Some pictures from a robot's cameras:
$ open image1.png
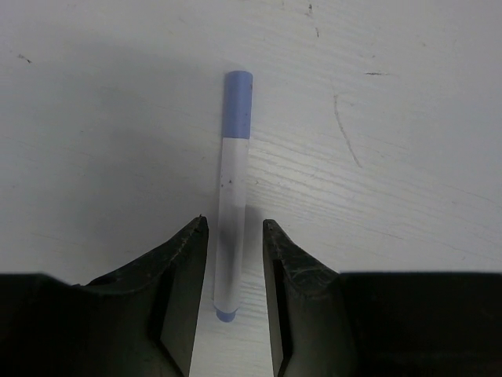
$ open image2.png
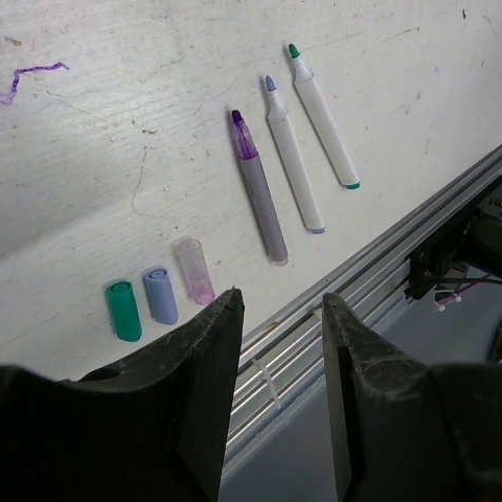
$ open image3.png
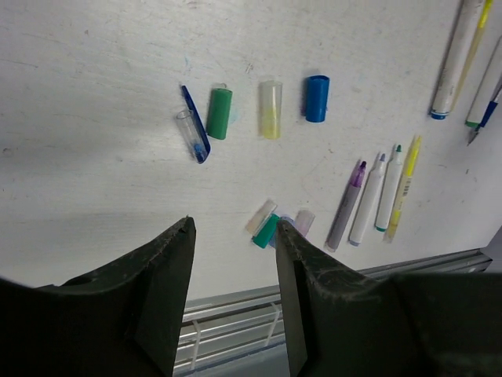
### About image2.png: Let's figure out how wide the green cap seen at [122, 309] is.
Around 0.014 m, I'd say.

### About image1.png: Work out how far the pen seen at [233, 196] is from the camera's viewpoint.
0.150 m from the camera.

